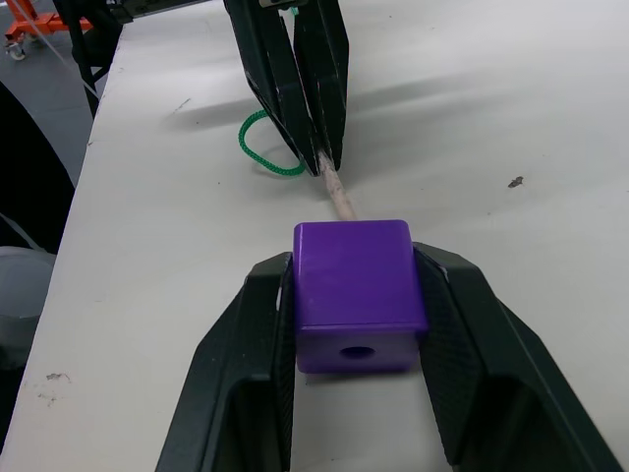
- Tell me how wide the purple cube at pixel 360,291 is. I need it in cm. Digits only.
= 2.7
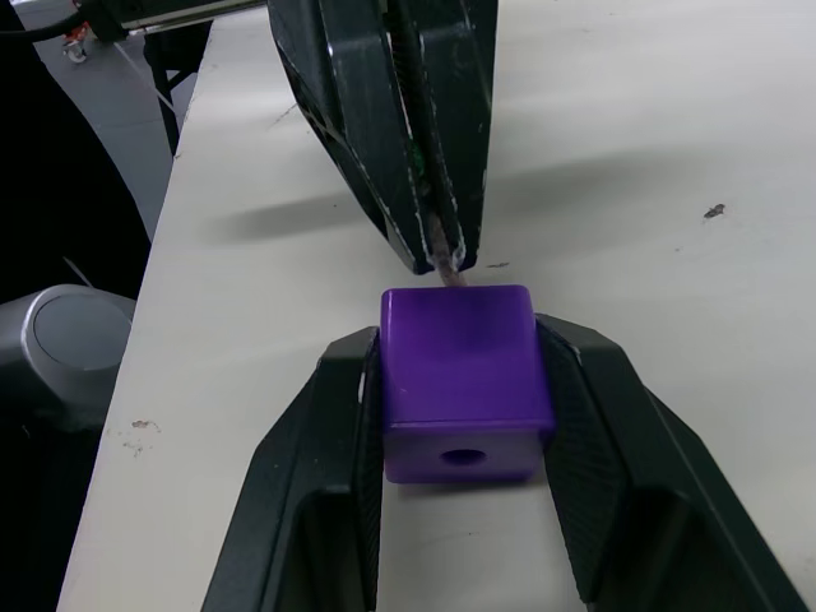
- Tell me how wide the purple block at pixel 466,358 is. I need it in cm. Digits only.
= 2.6
